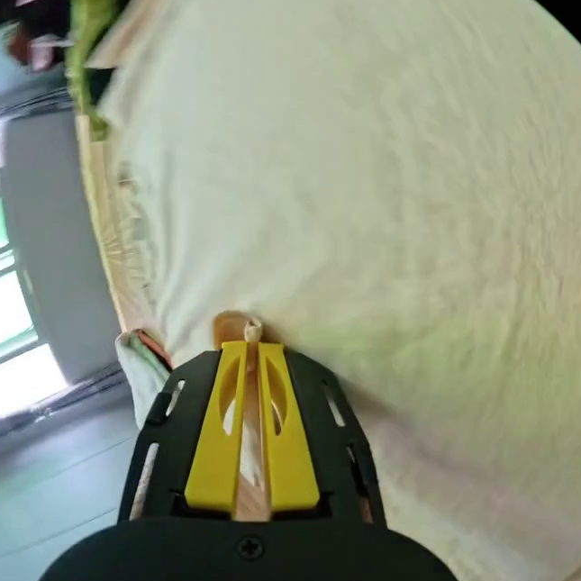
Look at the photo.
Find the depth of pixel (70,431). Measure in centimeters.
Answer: 144.7 centimeters
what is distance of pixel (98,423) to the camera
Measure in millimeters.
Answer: 1602 millimeters
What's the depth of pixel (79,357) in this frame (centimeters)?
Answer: 170.2 centimeters
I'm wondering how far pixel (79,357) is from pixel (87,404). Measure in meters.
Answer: 0.464 meters
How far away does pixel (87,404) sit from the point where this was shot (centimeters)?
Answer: 166.7 centimeters
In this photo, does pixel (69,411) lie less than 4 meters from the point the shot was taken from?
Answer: yes
